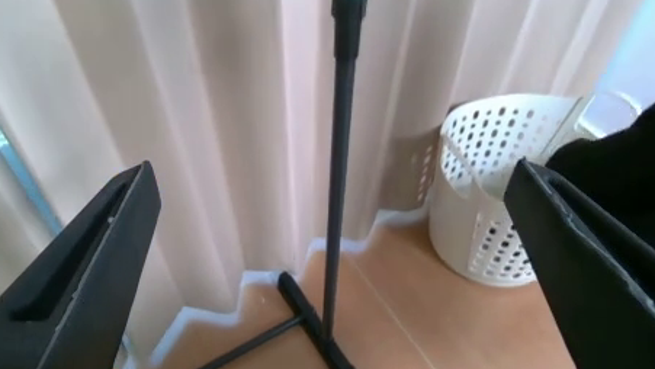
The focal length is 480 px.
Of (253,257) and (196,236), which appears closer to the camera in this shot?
(196,236)

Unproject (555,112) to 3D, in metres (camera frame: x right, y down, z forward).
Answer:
(0.547, -0.173, 1.178)

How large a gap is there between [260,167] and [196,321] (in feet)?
1.467

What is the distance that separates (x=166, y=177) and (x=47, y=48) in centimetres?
25.8

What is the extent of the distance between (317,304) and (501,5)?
0.753m

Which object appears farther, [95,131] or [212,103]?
[212,103]

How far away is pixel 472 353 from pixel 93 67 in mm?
936

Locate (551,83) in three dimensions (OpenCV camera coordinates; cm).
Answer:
(56.2, -25.5, 123.4)

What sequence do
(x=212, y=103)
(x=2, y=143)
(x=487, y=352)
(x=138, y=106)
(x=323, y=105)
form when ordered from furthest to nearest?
(x=487, y=352) → (x=323, y=105) → (x=212, y=103) → (x=138, y=106) → (x=2, y=143)

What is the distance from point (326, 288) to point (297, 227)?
20.0 centimetres

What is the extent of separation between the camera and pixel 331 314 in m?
0.933

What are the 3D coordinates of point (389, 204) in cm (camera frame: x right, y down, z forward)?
(16.3, 5.1, 127.2)

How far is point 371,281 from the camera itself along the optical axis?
1.181 meters

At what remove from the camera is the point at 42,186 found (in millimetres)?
591

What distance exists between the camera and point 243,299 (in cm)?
113.1

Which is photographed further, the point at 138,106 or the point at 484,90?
the point at 484,90

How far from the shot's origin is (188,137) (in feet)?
2.322

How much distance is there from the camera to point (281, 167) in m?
0.868

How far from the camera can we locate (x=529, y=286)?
1186 millimetres

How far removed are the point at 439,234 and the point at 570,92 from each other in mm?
568

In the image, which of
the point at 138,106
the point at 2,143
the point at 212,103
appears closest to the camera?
the point at 2,143

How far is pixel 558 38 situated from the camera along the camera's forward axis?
112.4cm

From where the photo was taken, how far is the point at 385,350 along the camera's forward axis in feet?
3.469
